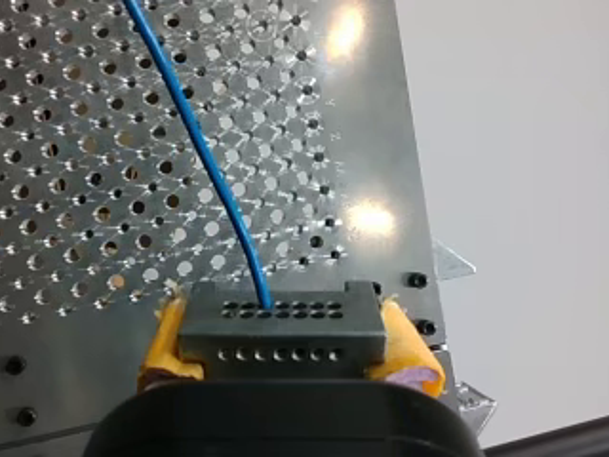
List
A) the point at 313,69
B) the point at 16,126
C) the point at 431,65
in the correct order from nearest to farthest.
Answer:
the point at 16,126 → the point at 313,69 → the point at 431,65

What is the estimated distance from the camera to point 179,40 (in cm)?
32.6

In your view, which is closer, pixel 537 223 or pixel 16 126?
pixel 16 126

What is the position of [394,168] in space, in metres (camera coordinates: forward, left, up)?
(0.353, -0.055, 0.036)

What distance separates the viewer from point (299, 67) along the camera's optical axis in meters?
0.340

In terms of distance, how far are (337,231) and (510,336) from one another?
146 mm

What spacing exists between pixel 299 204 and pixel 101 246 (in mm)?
117

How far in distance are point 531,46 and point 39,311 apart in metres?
0.345

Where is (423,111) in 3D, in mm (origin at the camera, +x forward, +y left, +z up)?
(372, -75, 74)

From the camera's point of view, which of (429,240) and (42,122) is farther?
(429,240)

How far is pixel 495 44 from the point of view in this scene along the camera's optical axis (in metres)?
0.378

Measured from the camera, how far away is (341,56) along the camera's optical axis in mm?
345

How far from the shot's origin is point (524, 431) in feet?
1.358

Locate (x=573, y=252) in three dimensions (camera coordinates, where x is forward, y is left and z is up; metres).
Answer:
(0.397, -0.180, -0.016)

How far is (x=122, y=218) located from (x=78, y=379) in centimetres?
9.6

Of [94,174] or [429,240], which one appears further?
[429,240]

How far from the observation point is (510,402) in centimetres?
40.5

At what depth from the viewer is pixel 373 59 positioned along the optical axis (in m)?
0.349

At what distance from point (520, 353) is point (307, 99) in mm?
223

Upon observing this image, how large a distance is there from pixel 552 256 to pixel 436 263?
0.269ft

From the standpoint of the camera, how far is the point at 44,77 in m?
0.314

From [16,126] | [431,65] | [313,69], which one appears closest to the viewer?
[16,126]

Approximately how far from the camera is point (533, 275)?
392mm
